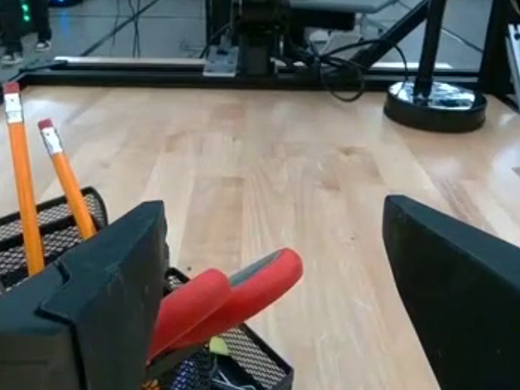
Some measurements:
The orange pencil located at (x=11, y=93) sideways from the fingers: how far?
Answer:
0.116 meters to the left
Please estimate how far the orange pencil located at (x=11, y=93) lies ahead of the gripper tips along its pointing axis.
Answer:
0.131 meters
